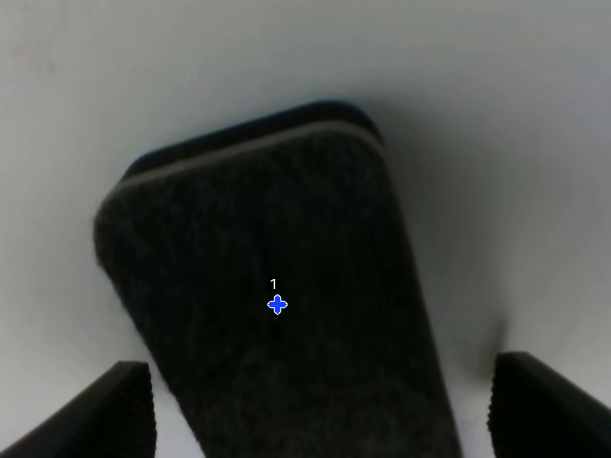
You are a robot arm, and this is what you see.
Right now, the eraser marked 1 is 0.04 m from the gripper tips.
